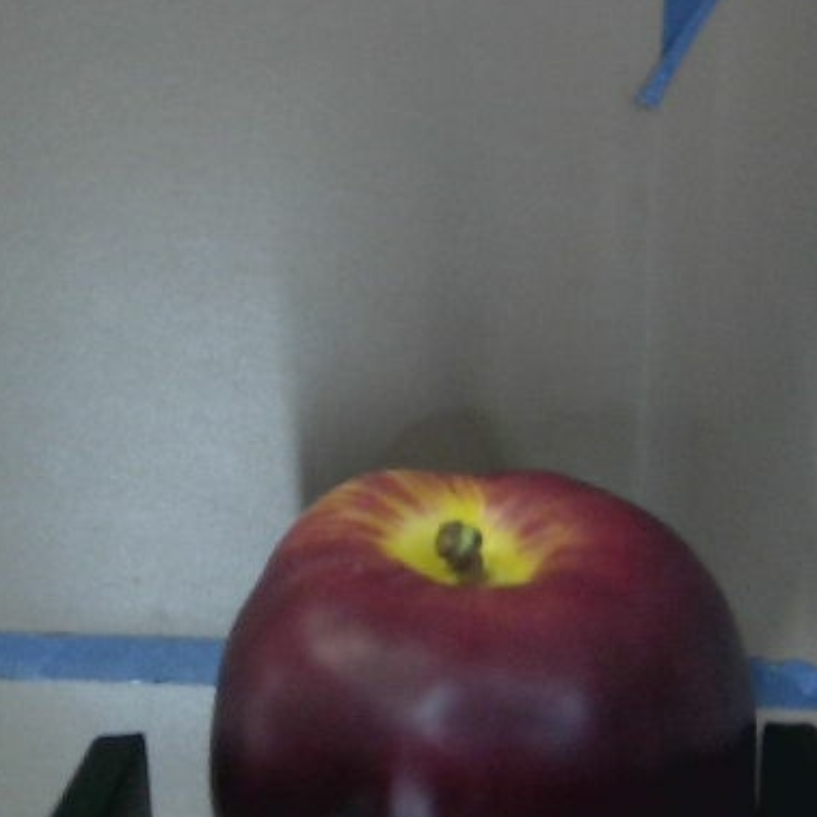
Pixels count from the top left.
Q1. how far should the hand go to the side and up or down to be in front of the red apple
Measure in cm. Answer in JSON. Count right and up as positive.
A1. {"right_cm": 0.2, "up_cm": 2.3}

